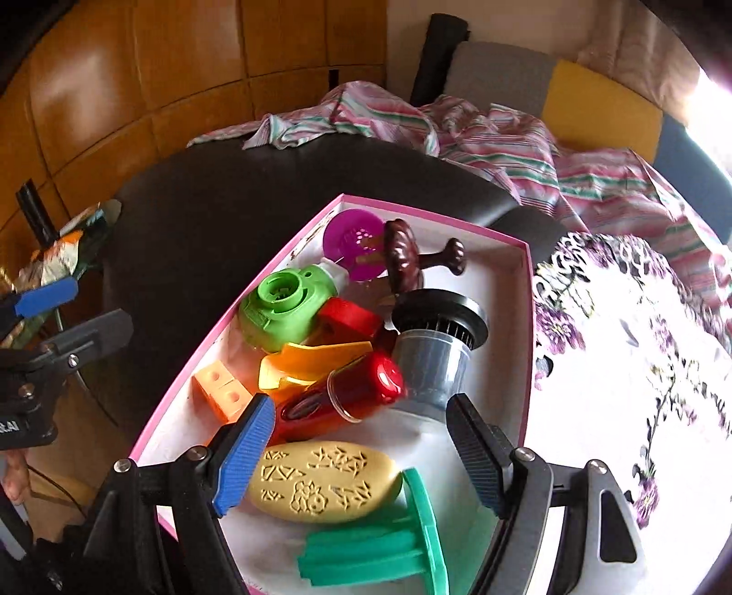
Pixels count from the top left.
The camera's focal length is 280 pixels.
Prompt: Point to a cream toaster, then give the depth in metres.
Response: This image doesn't seem to have a cream toaster in it.

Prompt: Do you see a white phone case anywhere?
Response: No.

Prompt: Tell me the distance between the spot at pixel [410, 333] and the spot at pixel [577, 345].
Response: Roughly 0.168m.

Prompt: In this photo, does the yellow scoop lie less than 0.3m from the point the shot was taken from?
Response: Yes.

Prompt: distance camera the red block at [348, 316]
Response: It's 0.161m away.

Prompt: How far would I have to move to get from the spot at pixel [429, 209] to the spot at pixel [463, 321] in a straight line?
Response: 0.220m

